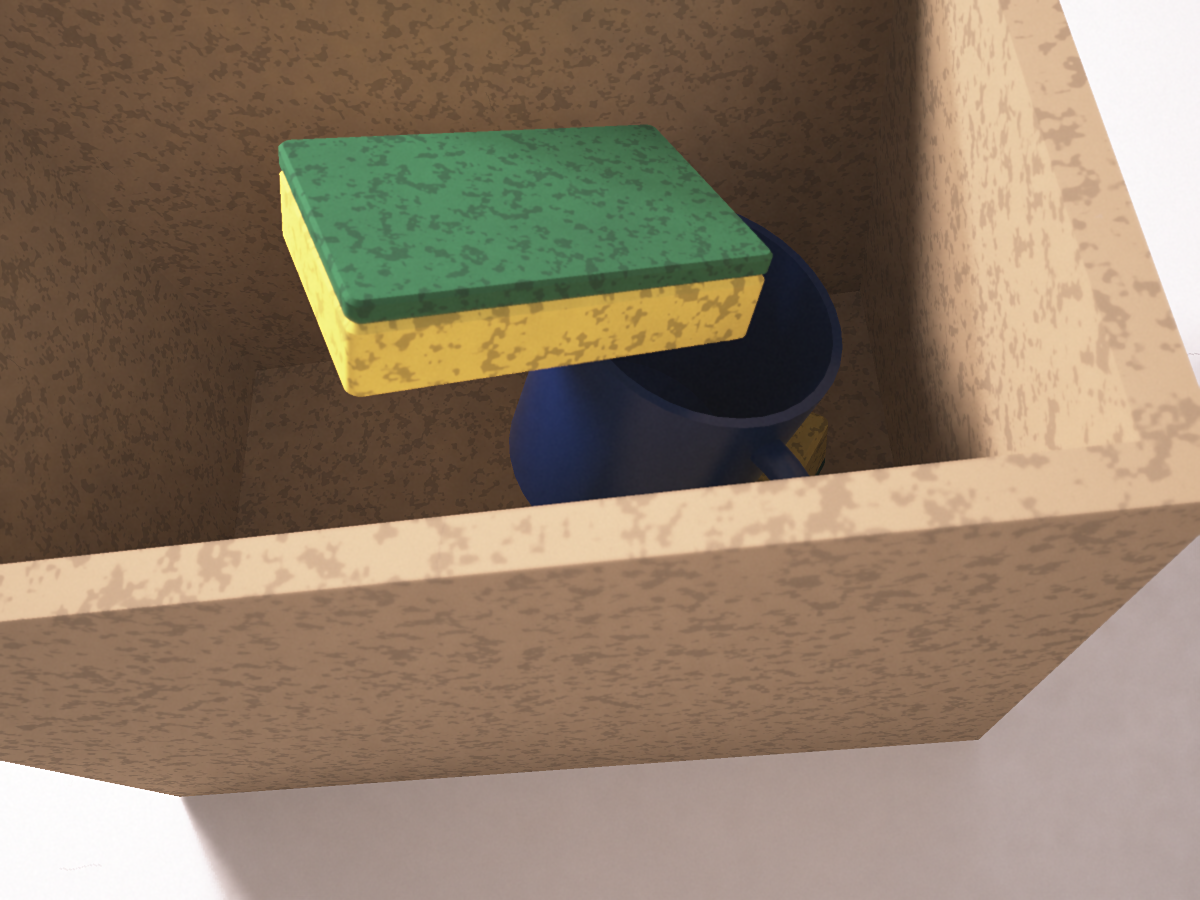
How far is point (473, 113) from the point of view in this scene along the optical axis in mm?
321

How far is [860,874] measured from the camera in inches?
12.92

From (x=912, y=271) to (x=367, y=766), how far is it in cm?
24.3

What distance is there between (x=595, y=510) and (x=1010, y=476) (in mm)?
66

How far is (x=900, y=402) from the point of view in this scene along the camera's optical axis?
355 mm

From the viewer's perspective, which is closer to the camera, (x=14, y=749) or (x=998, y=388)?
(x=998, y=388)

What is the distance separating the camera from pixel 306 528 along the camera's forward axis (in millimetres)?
418

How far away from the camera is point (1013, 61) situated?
0.19 meters

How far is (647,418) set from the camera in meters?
0.26

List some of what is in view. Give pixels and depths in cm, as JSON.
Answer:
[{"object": "sponge", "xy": [510, 251], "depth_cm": 21.5}]

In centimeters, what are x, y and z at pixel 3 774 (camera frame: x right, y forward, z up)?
(-24.2, 39.6, -13.2)

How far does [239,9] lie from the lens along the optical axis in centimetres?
28.1

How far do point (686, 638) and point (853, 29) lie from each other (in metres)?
0.20

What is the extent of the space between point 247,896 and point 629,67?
1.053 feet

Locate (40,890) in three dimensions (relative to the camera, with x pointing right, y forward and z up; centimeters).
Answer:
(-21.4, 37.3, -16.9)

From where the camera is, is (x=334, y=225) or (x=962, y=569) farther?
(x=334, y=225)

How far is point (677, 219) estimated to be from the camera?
0.782 ft
